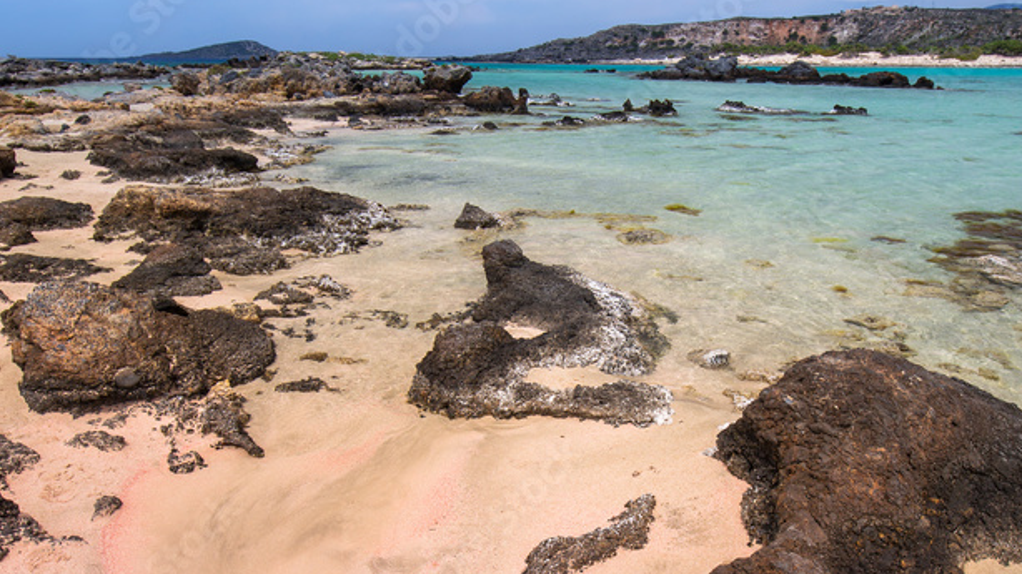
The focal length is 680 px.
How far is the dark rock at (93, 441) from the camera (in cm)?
422.7
